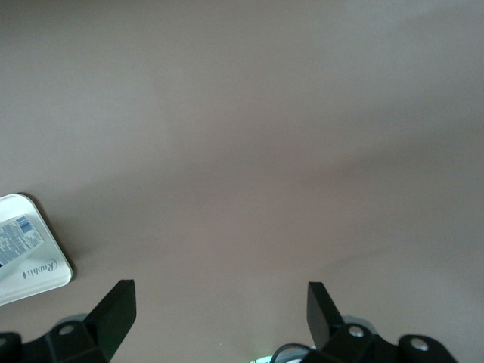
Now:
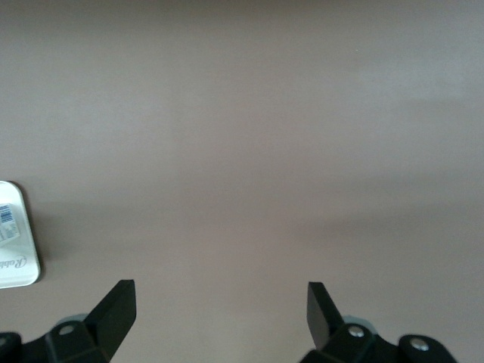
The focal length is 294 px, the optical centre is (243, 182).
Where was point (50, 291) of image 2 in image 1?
[86, 286]
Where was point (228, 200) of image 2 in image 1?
[234, 166]
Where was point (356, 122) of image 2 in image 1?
[351, 57]
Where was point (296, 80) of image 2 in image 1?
[278, 25]
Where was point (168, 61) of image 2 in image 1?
[139, 35]
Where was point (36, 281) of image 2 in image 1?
[71, 280]
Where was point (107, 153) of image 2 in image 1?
[103, 145]
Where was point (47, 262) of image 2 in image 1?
[76, 261]
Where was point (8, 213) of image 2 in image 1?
[27, 223]
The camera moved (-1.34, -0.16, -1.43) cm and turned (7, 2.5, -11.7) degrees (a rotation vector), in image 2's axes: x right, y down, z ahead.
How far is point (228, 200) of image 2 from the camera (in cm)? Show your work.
In image 1: (234, 166)
Lens distortion: small
Without the rotation = (234, 166) rotated by (-7, -2.5, 11.7) degrees = (221, 199)
Parallax in x = 221 − 228 = -7 px, too small to triangulate
Depth by eye ≈ 58.1 cm
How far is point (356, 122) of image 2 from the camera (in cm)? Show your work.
In image 1: (351, 57)
Lens distortion: small
Without the rotation = (351, 57) rotated by (-7, -2.5, 11.7) degrees = (351, 120)
Parallax in x = 351 − 356 = -5 px, too small to triangulate
Depth by eye ≈ 55.5 cm
